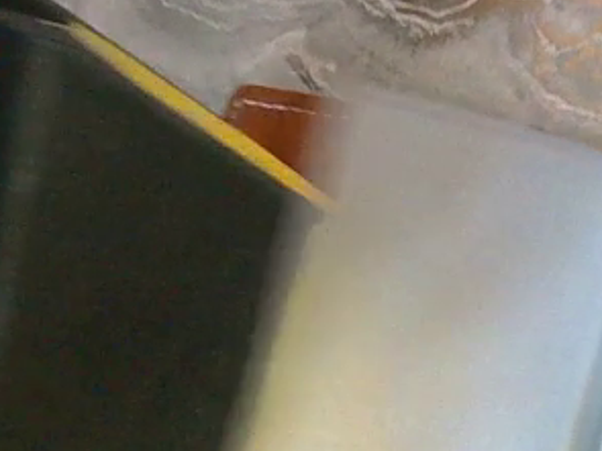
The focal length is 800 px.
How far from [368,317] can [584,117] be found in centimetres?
4.7

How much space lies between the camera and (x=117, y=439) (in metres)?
0.090

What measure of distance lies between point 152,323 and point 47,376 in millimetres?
13

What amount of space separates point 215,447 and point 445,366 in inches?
1.89

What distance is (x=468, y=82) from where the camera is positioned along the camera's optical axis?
132mm

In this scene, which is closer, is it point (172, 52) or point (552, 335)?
point (552, 335)

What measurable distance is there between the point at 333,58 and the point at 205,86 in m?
0.028

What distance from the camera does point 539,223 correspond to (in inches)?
4.94

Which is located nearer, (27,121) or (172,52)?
(27,121)

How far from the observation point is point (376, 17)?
0.460 ft

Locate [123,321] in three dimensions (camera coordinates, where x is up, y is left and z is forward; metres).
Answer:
(-0.011, 0.019, 0.086)

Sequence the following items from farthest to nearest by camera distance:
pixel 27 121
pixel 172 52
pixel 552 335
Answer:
pixel 172 52 > pixel 552 335 > pixel 27 121

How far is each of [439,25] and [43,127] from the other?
79 mm

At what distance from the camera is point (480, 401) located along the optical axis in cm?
12.6

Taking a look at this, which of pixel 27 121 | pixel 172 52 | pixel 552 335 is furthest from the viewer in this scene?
pixel 172 52

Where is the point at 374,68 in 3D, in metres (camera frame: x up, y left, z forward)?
(0.027, -0.012, 0.140)

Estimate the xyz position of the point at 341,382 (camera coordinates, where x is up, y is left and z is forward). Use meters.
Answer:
(-0.027, -0.007, 0.137)

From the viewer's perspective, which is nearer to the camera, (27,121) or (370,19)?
(27,121)

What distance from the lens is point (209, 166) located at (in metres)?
0.085

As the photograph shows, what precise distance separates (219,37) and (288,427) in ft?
0.246

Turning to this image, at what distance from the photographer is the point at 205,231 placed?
0.087m

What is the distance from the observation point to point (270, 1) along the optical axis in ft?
0.494

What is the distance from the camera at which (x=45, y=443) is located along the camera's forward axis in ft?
0.284
